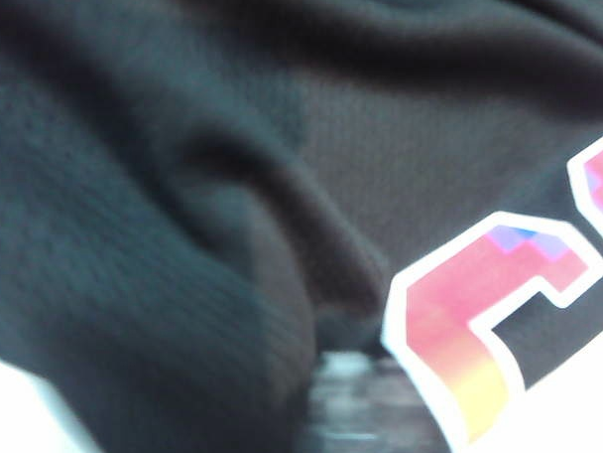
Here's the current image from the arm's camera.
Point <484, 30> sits 15 cm from the camera.
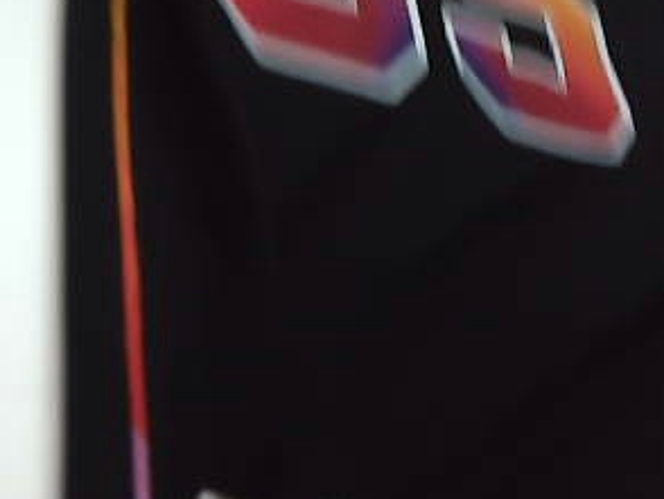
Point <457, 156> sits 38 cm from the camera.
